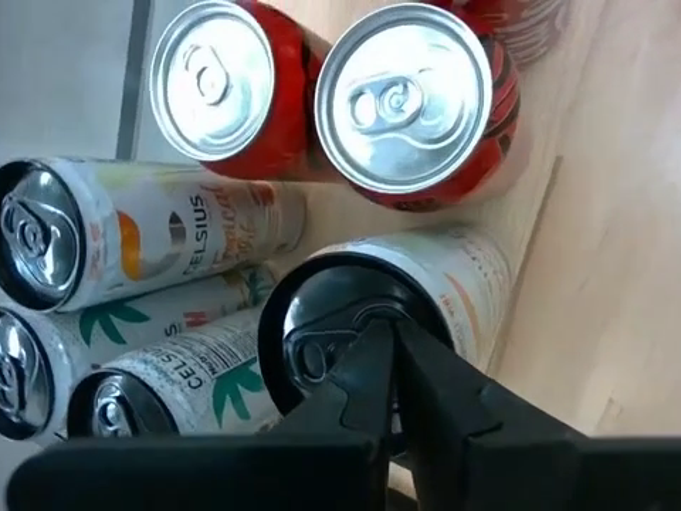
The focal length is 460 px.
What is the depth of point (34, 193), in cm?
15.6
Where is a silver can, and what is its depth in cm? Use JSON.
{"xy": [182, 388], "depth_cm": 14.9}
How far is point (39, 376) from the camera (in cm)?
16.7
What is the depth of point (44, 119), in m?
1.640
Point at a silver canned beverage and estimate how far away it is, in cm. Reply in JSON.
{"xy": [102, 229], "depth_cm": 15.4}
